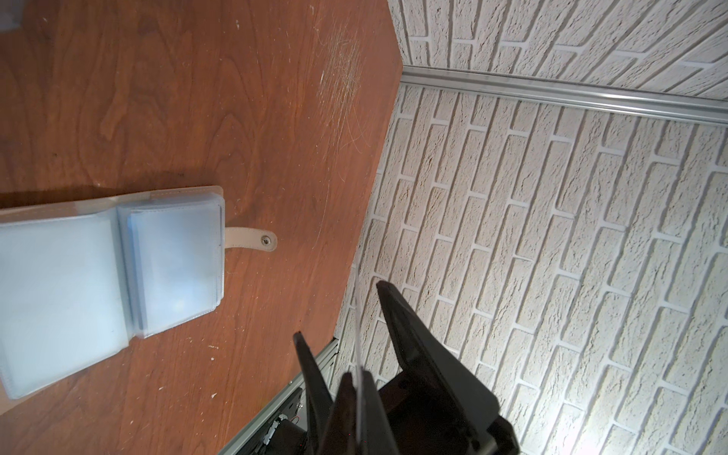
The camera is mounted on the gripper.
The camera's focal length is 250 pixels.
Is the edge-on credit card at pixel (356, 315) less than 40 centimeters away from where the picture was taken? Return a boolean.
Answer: false
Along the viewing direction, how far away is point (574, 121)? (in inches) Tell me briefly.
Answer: The z-distance from the camera to point (574, 121) is 22.9 inches.
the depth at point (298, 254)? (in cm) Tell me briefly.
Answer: Measured from the camera, point (298, 254) is 41.9 centimeters away.
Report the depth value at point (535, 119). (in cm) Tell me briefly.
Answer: In this image, the depth of point (535, 119) is roughly 60.5 centimeters.
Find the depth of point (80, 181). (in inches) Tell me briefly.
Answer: Point (80, 181) lies at roughly 5.9 inches from the camera.
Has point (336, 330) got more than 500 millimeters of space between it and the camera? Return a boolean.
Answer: true
